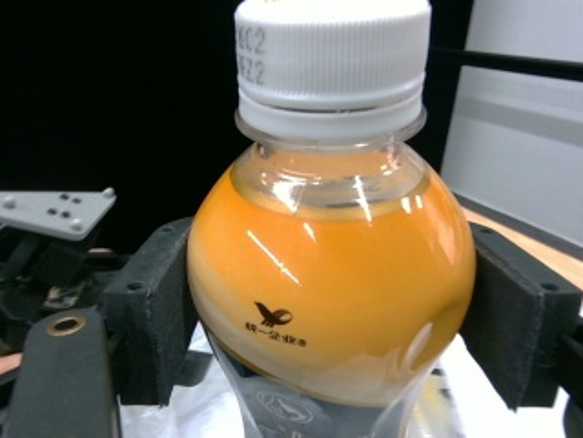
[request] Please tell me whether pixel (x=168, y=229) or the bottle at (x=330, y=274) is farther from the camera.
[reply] pixel (x=168, y=229)
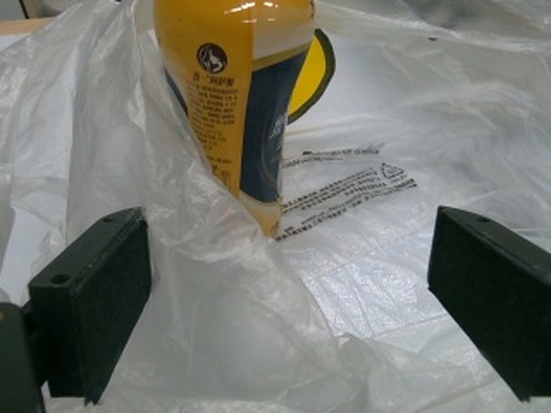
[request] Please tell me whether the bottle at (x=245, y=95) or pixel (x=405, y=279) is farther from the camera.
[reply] pixel (x=405, y=279)
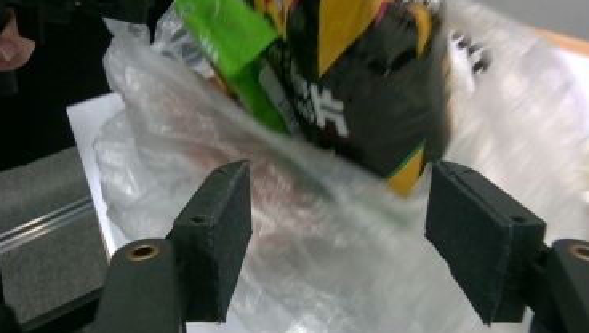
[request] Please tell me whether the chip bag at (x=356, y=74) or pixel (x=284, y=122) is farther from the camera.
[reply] pixel (x=284, y=122)
